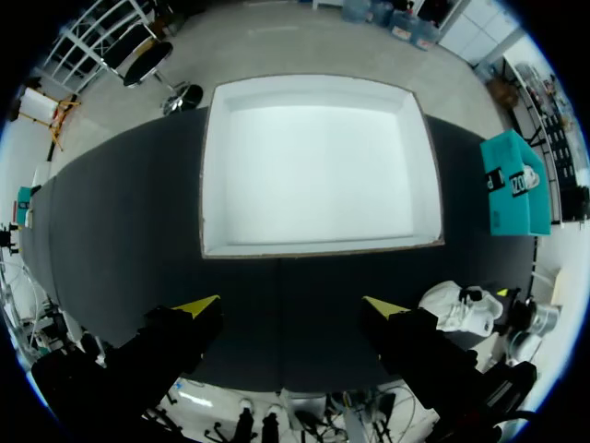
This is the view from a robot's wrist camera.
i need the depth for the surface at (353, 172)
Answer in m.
The surface at (353, 172) sits about 0.351 metres away.
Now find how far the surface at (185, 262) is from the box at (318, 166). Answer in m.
About 0.324 metres, straight-line.
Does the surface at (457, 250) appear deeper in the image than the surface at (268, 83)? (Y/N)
Y
